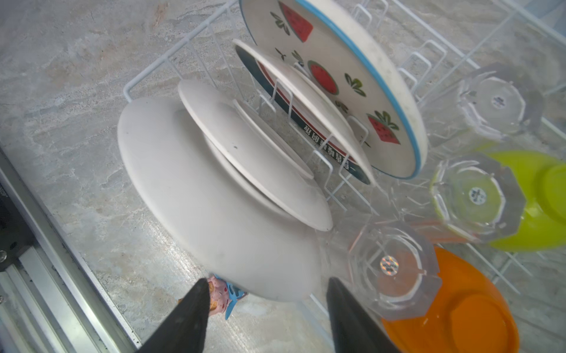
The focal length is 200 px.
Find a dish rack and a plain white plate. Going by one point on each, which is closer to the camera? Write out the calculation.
Dish rack: pixel (431, 63), depth: about 30.7 cm
Plain white plate: pixel (252, 244), depth: about 10.4 cm
Compare the depths: 10.4 < 30.7
Closer to the camera: plain white plate
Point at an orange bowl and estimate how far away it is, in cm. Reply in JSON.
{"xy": [466, 322], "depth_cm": 16.6}
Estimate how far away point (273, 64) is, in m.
0.123
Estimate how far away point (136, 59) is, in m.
0.320
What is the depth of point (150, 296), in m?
0.252
